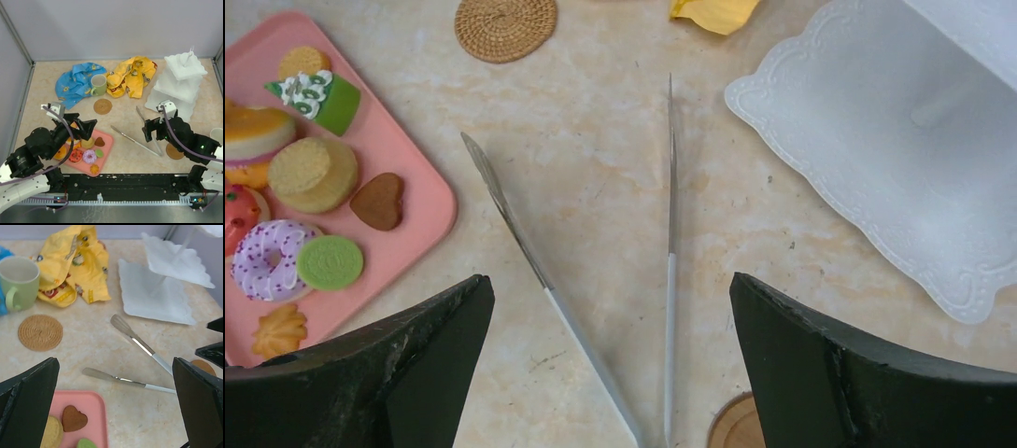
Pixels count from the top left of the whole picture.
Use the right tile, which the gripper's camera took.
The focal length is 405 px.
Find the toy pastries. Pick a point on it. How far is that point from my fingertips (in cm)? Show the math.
Where the fingertips would meet: at (610, 282), depth ≈ 14.9 cm
Toy pastries: at (267, 257), depth ≈ 32.1 cm
Forward = object depth - fingertip depth = 32.1 - 14.9 = 17.2 cm
Right of the fingertips ≈ -28.1 cm
Down from the fingertips ≈ 0.4 cm
Total distance = √(forward² + right² + down²) = √(17.2² + (-28.1)² + 0.4²) = 32.9 cm
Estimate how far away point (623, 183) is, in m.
0.340
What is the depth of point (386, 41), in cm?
39.7
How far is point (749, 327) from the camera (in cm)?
13.0
